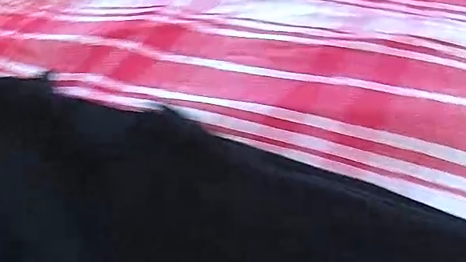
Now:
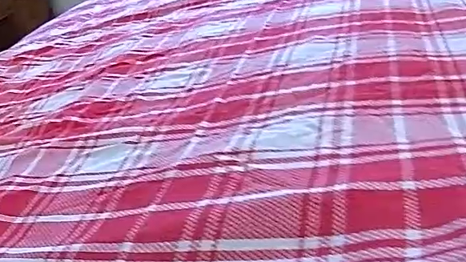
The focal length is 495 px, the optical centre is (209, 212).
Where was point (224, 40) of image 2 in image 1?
out of view
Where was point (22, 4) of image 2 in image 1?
out of view
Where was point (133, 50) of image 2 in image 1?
out of view
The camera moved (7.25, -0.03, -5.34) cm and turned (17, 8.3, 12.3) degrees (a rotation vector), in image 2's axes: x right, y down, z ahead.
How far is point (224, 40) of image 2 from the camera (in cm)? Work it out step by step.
In image 1: out of view, so can't triangulate
Depth by eye ≈ 63.1 cm
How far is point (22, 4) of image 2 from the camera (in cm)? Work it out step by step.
In image 1: out of view, so can't triangulate
Depth by eye ≈ 241.0 cm
